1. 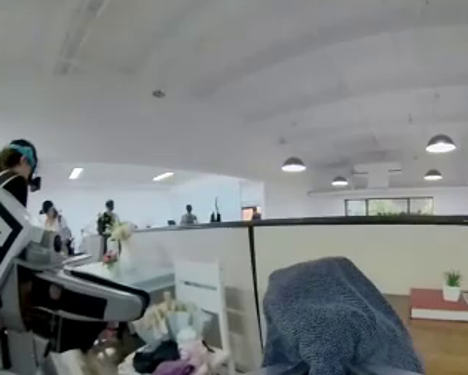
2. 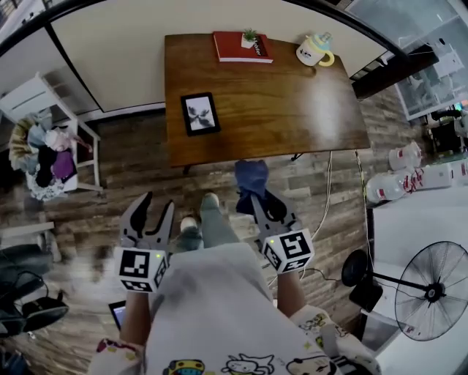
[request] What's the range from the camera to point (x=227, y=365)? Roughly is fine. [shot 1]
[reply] 0.9m.
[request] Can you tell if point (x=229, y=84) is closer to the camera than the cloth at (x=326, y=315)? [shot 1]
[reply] No.
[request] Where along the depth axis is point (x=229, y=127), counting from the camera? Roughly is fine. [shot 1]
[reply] 5.4m.
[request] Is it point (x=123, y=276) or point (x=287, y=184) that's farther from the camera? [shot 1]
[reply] Point (x=287, y=184).
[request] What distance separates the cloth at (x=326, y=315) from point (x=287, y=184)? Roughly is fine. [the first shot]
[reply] 6.3m.
